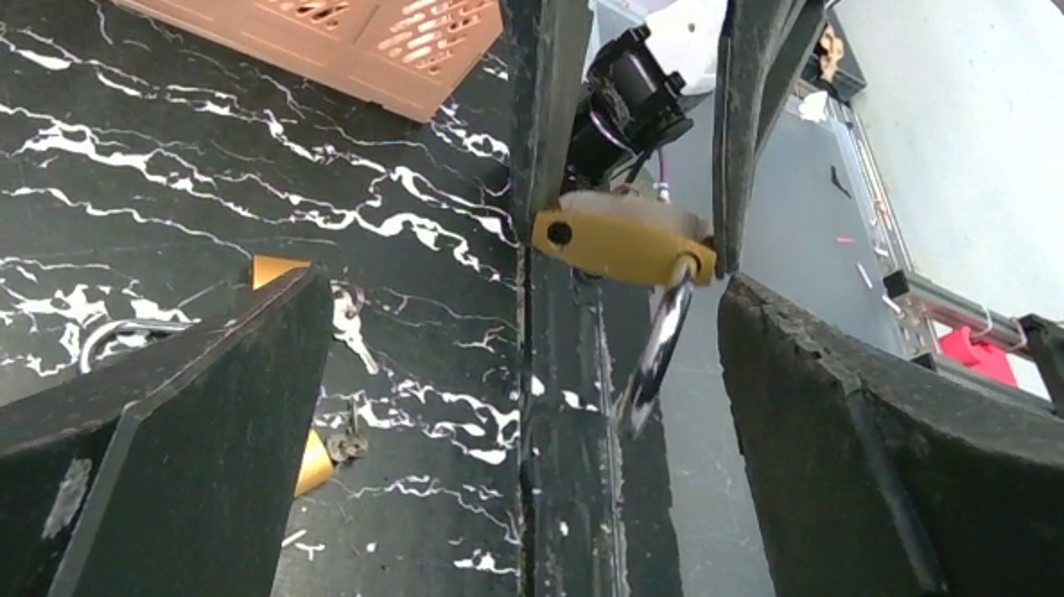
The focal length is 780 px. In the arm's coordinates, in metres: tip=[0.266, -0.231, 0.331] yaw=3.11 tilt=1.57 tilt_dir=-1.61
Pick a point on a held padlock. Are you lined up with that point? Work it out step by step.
Held padlock: at (623, 241)
Where the gripper would land, going straight down: (139, 592)
Offset right in the image ≈ 0.017 m
Offset up in the image ≈ 0.009 m
Image right, in the arm's axes = (cos(yaw), sin(yaw)) = (cos(3.11), sin(3.11)) = (-1.000, 0.032)
Image up, in the arm's axes = (-sin(yaw), cos(yaw)) = (-0.032, -1.000)
Move = offset right × image right + offset up × image up = 0.017 × (-1.000, 0.032) + 0.009 × (-0.032, -1.000) = (-0.017, -0.008) m
Goal = tip + move = (0.266, -0.231) + (-0.017, -0.008) = (0.249, -0.239) m
Distance to move = √((-0.017)² + (-0.008)²) = 0.019 m
Lined up (within 0.02 m)? 0.019 < 0.02, so yes
